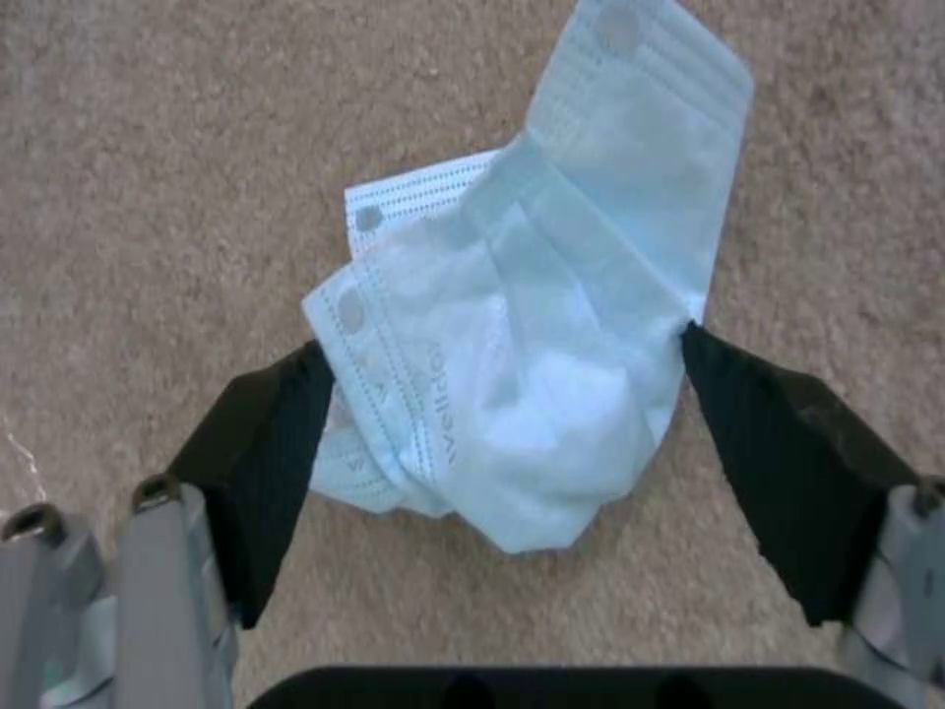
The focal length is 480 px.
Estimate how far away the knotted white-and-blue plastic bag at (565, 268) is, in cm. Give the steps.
Physical size ≈ 9.6 cm
Edge pixels: (357, 206), (702, 310)
Size in the image = √((702 − 357)² + (310 − 206)²) = 360 px
Distance = focal length × physical size ÷ size in the image = 480 × 9.6 ÷ 360 = 12.8 cm
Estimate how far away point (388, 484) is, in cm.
12.5
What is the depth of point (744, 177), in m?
0.12
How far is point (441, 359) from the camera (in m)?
0.12
